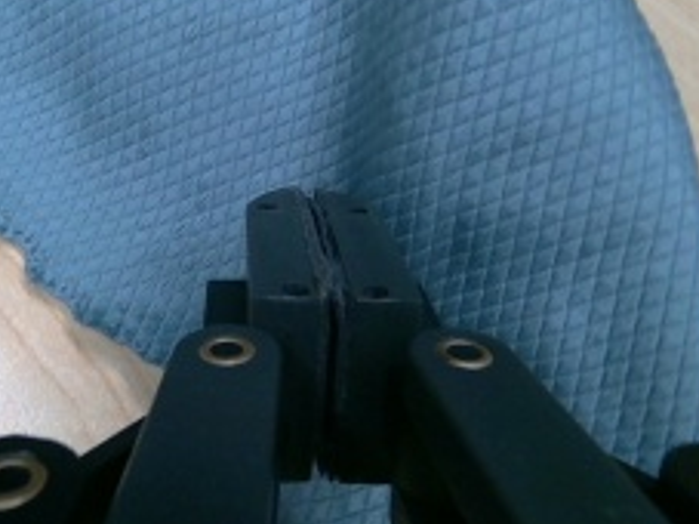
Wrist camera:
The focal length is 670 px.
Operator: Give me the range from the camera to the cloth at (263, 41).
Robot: 4.0 inches
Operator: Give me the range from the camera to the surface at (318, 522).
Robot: 3.5 inches
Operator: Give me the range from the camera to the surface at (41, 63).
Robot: 4.4 inches
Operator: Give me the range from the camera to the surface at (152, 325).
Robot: 3.7 inches
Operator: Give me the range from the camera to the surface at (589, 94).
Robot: 3.5 inches
